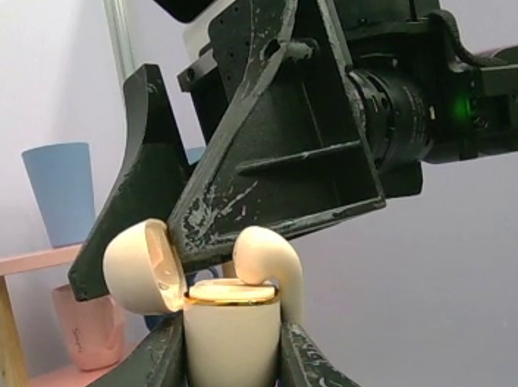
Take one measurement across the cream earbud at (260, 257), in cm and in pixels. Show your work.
Physical size ~ 2.2 cm
Endpoints: (237, 236), (304, 298)
Size in the image = sqrt((304 - 237)**2 + (298 - 236)**2) = 91 px
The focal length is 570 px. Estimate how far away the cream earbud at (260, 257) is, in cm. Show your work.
Depth = focal length * physical size / size in the image = 570 * 2.2 / 91 = 13.8 cm
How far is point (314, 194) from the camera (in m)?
0.202
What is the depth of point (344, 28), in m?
0.282
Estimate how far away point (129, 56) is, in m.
1.028
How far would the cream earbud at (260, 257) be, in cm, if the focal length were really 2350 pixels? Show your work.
Depth = focal length * physical size / size in the image = 2350 * 2.2 / 91 = 56.8 cm
